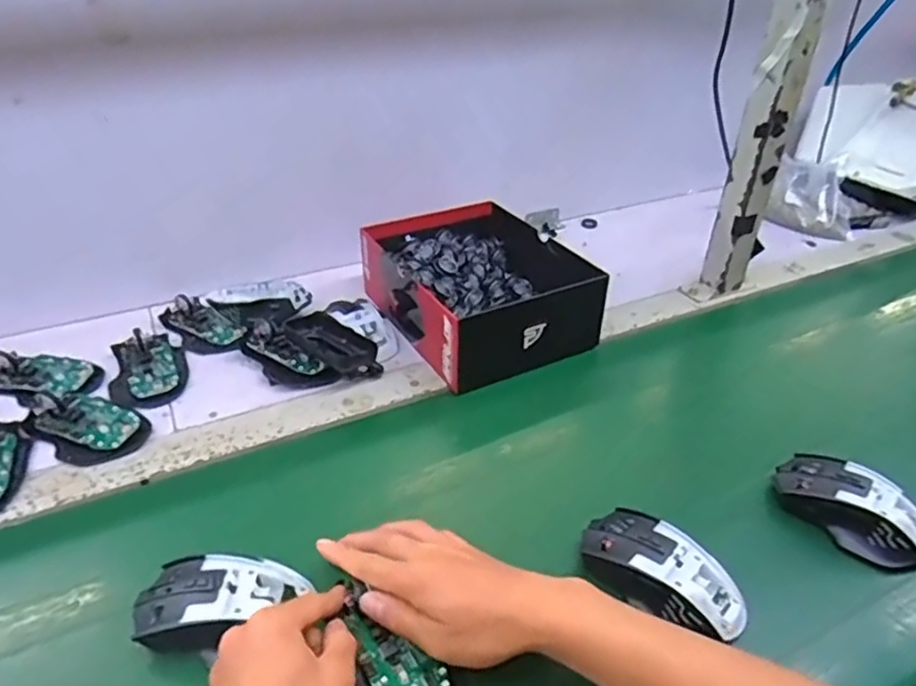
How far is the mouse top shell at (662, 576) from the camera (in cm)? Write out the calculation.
Edges: (580, 540), (747, 609)
Physical size: about 12.7 cm
Apparent size = sqrt((747 - 580)^2 + (609 - 540)^2) = 181 px
Focal length: about 640 px
Depth = focal length * physical size / apparent size = 640 * 12.7 / 181 = 44.9 cm
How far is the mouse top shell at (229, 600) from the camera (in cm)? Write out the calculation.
Edges: (148, 587), (314, 590)
Physical size: about 11.2 cm
Apparent size = sqrt((314 - 148)^2 + (590 - 587)^2) = 166 px
Depth = focal length * physical size / apparent size = 640 * 11.2 / 166 = 43.2 cm
